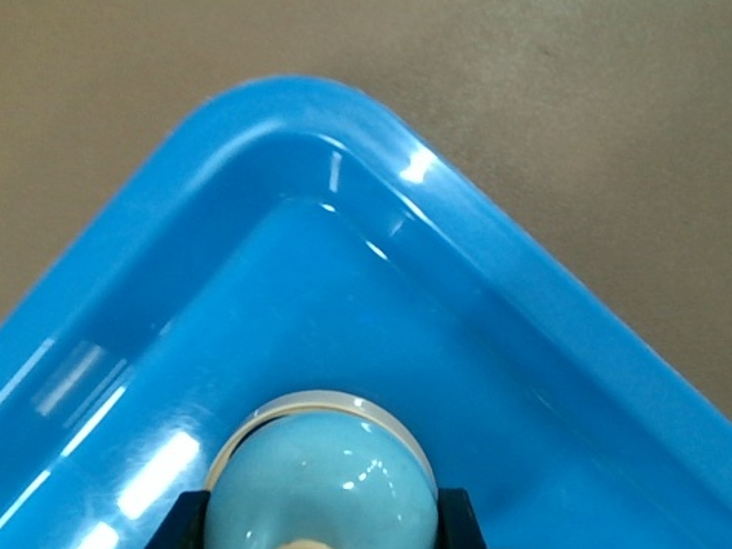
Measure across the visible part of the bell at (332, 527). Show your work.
Physical size: about 5.5 cm
Endpoints: (205, 527), (437, 527)
Size in pixels = 437 - 205 = 232 px
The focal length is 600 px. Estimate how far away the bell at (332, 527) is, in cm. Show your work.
Depth = focal length * physical size / size in pixels = 600 * 5.5 / 232 = 14.2 cm
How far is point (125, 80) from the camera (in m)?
0.174
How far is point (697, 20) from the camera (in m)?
0.165
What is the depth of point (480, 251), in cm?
13.8
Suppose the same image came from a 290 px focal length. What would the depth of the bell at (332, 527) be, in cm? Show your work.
Depth = focal length * physical size / size in pixels = 290 * 5.5 / 232 = 6.9 cm
